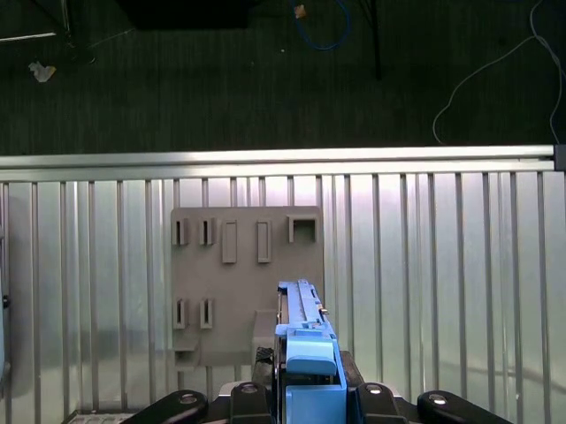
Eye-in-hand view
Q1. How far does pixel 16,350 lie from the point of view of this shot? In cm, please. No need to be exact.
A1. It's 48 cm away.

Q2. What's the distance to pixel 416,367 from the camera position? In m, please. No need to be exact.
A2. Approximately 0.49 m.

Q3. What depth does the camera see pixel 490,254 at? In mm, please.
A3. It's roughly 497 mm from the lens.

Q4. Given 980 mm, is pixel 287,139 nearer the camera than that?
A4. No

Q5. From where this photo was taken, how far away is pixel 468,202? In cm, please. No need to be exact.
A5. Approximately 50 cm.

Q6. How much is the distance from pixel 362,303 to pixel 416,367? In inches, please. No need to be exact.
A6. I get 5 in.

